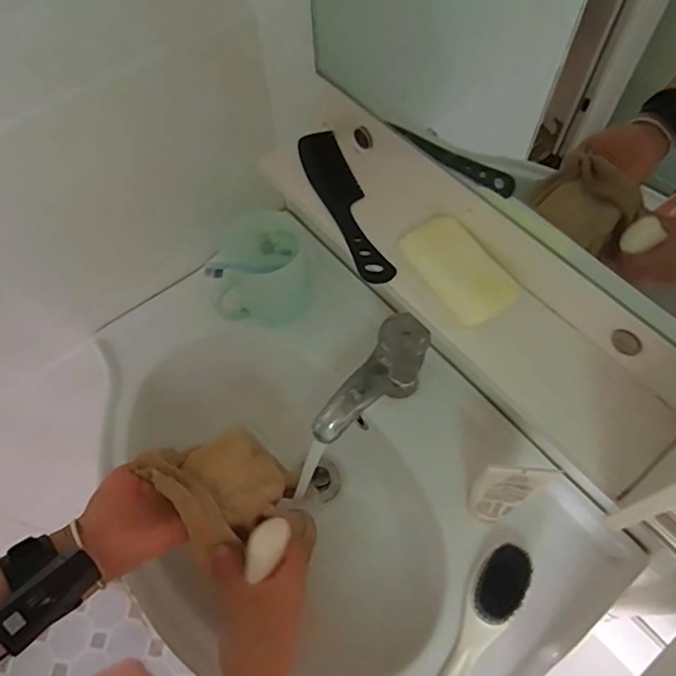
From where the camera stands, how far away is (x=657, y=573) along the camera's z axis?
55.4 cm

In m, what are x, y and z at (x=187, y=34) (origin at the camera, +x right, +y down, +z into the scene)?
(-0.141, -0.283, 0.497)

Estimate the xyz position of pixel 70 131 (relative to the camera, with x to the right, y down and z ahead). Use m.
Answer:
(-0.252, -0.195, 0.502)

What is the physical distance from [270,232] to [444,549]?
416mm

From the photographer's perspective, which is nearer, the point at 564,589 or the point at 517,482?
the point at 517,482

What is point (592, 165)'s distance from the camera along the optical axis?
646 mm

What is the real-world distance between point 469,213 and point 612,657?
485 mm

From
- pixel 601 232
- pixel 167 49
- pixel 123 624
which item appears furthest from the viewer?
pixel 123 624

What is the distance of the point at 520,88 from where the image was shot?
2.890ft

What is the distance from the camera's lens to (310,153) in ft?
1.637

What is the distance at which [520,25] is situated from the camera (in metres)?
0.741

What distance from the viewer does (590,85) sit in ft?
5.350

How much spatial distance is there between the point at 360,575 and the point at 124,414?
332mm

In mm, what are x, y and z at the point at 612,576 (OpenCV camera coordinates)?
(260, 227, 507)

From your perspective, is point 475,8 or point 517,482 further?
point 475,8

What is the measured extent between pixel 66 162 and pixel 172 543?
1.234ft

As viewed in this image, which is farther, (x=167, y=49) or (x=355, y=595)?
(x=355, y=595)

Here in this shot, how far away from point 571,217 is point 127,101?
0.519m

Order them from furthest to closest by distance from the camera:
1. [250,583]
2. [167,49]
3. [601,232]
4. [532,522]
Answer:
1. [601,232]
2. [532,522]
3. [167,49]
4. [250,583]

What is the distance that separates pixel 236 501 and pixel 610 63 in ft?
5.518

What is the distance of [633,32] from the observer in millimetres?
1476

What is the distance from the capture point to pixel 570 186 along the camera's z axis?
2.166 ft

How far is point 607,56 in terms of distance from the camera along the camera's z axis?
156.5 centimetres
